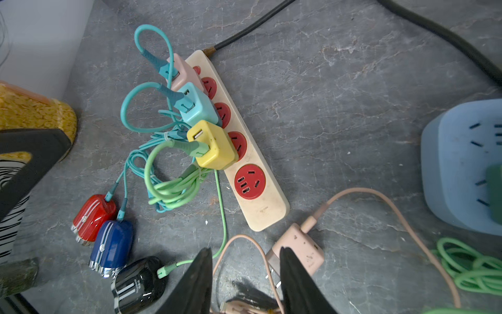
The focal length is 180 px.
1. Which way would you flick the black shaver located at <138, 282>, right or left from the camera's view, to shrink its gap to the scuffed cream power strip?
right
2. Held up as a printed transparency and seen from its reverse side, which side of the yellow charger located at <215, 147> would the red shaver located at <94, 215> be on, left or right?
right
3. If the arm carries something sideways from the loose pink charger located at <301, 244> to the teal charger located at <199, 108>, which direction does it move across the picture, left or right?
left
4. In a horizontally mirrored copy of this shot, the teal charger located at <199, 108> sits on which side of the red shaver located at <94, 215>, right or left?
left
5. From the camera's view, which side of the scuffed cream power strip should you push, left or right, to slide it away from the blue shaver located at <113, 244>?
left
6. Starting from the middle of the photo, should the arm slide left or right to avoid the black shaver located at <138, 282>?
right
